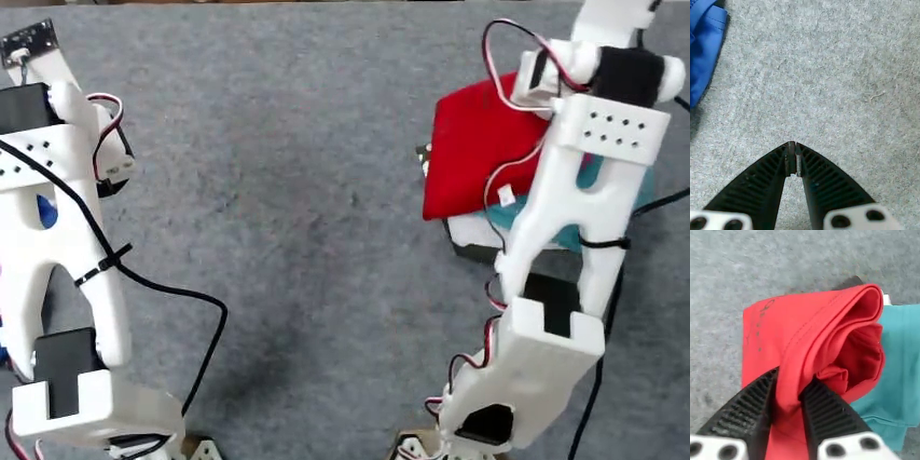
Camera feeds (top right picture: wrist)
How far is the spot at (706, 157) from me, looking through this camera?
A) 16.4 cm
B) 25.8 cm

B)

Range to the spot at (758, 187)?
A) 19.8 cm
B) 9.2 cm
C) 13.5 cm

B)

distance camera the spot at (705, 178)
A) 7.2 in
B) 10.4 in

B)

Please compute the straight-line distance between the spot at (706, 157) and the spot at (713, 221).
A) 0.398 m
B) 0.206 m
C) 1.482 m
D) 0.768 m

B)

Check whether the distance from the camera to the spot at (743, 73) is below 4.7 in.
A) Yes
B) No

B)

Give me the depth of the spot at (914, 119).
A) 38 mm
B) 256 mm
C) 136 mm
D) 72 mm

B)

